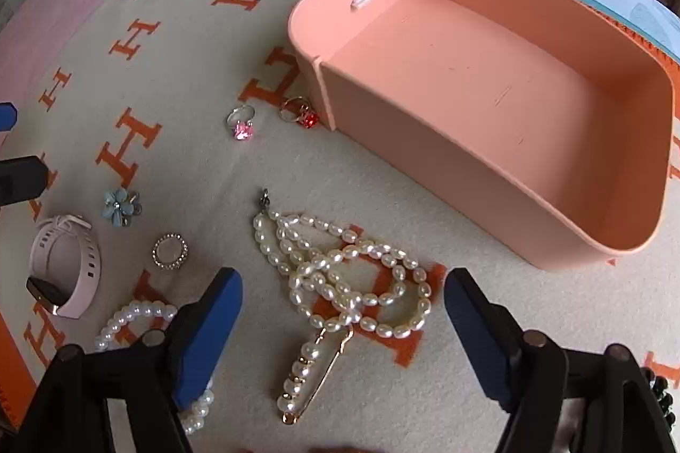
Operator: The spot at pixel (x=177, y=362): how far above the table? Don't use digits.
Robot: Seven centimetres.
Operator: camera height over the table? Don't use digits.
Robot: Thirteen centimetres.
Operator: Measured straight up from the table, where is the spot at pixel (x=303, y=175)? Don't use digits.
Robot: Zero centimetres.
